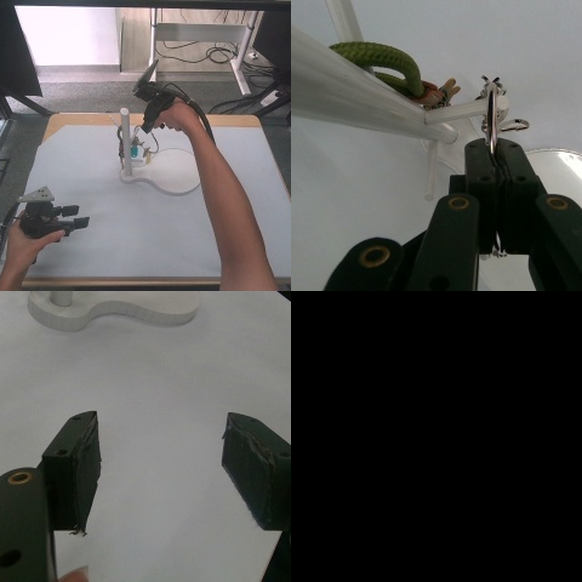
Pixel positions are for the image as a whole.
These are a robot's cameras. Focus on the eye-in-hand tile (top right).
Could you work out the distance between point <512, 222> and the white post seen at <320, 90>? [centimetres]
6.6 cm
how far away is point <536, 165> from point <449, 62>
[centimetres]
14.5 cm
Measure the straight-line distance from point <432, 46> to point <486, 59>. [centimetres]
6.2 cm
So how far away from us is point <536, 165> in this picture? [centimetres]
26.3 cm
the white post seen at <320, 90> further from lens than point <427, 78>
True or false?
False
